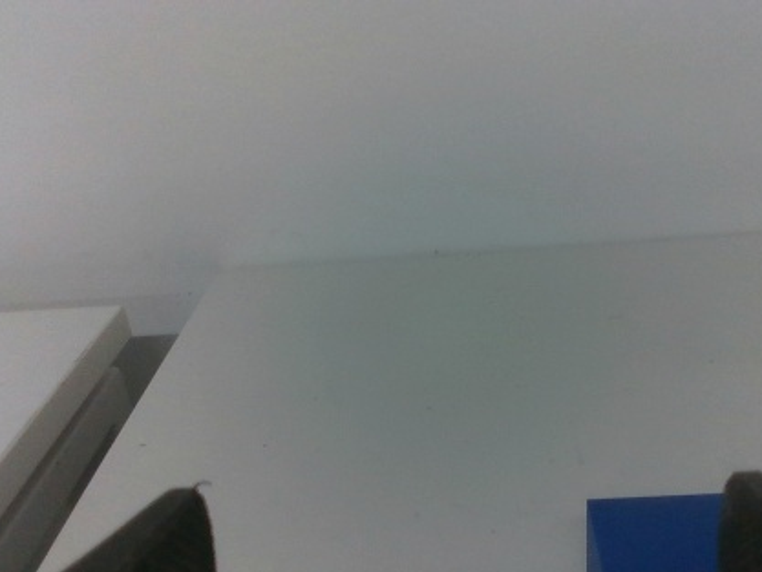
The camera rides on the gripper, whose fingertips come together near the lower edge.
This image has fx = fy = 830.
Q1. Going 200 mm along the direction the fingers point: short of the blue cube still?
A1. Nope.

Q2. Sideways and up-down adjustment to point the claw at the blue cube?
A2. Move the gripper 69 mm right and 101 mm down.

